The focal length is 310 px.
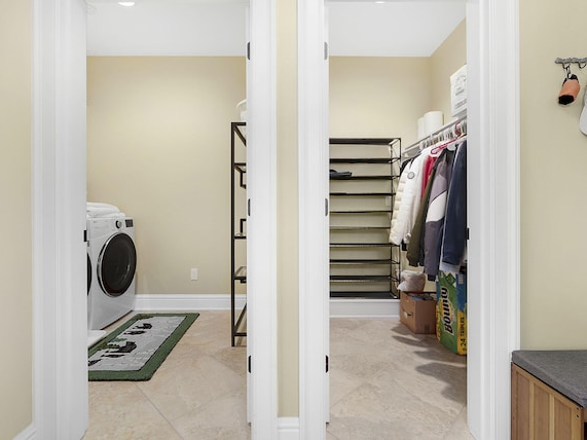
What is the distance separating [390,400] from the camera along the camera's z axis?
5.45 feet

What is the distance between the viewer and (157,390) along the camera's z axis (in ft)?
5.89

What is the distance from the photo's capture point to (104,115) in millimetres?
3272

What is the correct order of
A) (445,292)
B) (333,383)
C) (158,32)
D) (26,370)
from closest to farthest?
1. (26,370)
2. (333,383)
3. (445,292)
4. (158,32)

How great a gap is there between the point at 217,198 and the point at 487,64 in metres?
2.62

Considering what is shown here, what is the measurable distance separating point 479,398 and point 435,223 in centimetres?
96

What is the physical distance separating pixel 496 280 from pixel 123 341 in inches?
101

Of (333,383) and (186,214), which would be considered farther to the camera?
(186,214)

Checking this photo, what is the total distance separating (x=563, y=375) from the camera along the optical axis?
1.08 m

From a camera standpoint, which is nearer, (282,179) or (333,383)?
(282,179)

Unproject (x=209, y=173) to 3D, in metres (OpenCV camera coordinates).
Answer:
(-0.90, -0.50, 3.29)

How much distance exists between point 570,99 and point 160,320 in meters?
3.29

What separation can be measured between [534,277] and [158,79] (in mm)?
3604

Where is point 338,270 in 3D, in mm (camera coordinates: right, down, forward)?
(499, 559, 3366)

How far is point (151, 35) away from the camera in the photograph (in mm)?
2920

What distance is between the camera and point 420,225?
6.94 ft

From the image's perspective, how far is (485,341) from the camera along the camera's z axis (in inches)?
52.1

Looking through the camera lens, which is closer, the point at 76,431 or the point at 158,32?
the point at 76,431

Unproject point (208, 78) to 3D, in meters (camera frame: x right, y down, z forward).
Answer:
(-0.90, -1.50, 3.28)

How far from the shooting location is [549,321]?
4.30 feet

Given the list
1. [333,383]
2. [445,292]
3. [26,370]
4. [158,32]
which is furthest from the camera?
[158,32]

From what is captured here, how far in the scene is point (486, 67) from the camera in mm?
1325

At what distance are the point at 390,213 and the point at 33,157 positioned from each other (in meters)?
2.99
